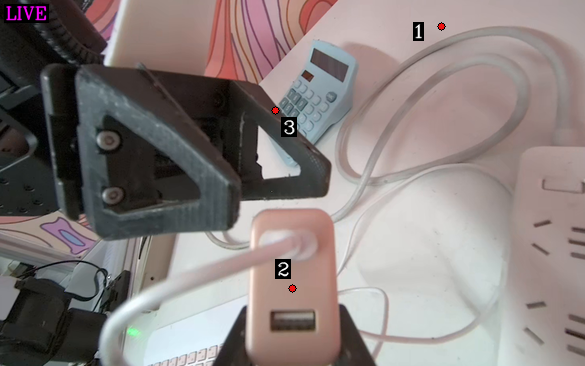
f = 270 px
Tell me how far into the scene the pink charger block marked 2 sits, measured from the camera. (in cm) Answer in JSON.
{"estimate_cm": 8}
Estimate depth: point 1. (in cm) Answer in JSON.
{"estimate_cm": 30}
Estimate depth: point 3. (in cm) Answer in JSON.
{"estimate_cm": 15}
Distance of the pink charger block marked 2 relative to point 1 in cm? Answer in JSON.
{"estimate_cm": 34}
